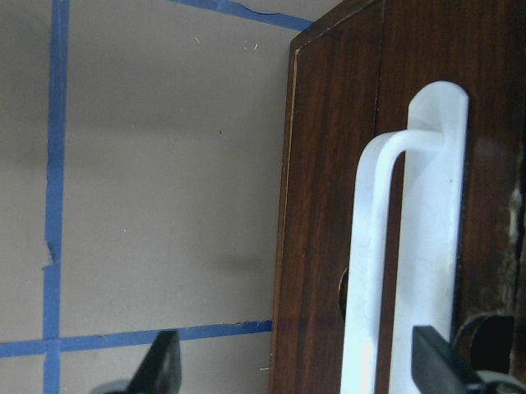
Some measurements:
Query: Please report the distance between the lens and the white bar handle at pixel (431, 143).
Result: It's 146 millimetres away.
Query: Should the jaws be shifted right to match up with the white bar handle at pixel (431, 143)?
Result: yes
